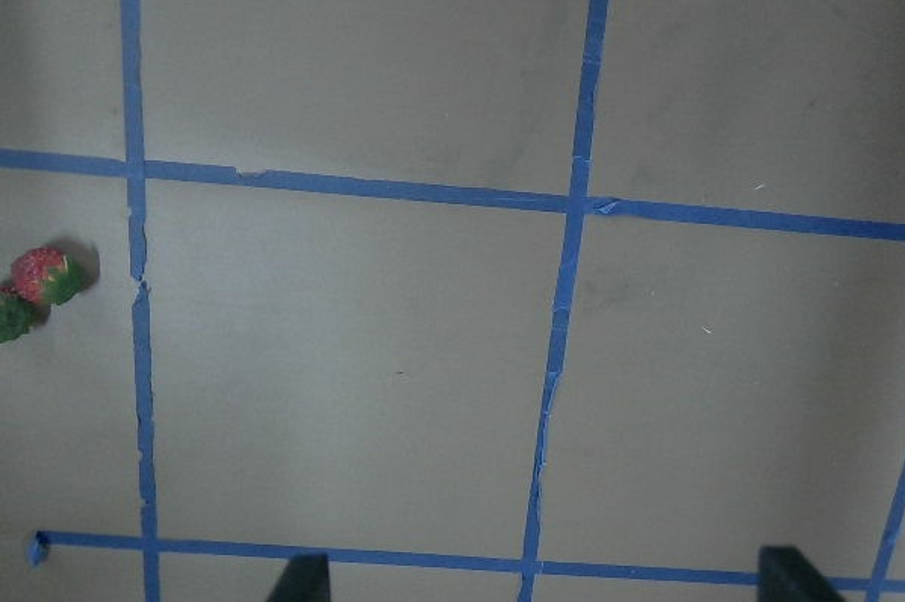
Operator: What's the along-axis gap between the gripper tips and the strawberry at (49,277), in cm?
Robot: 21.5cm
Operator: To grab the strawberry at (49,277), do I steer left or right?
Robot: left
